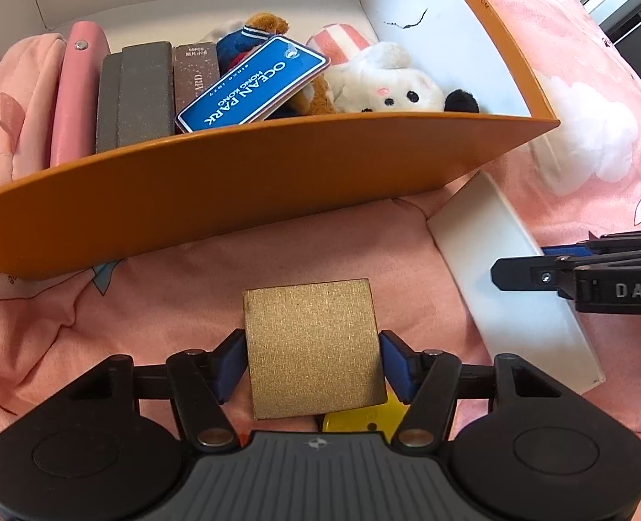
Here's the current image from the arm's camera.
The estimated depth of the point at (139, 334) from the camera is 14 centimetres.
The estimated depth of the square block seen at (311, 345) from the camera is 13 centimetres.
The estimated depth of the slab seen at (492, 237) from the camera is 17 centimetres.
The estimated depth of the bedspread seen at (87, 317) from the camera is 14 centimetres.
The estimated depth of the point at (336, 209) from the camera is 19 centimetres.
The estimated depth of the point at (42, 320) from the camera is 12 centimetres.
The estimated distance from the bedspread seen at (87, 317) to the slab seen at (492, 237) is 22 centimetres.
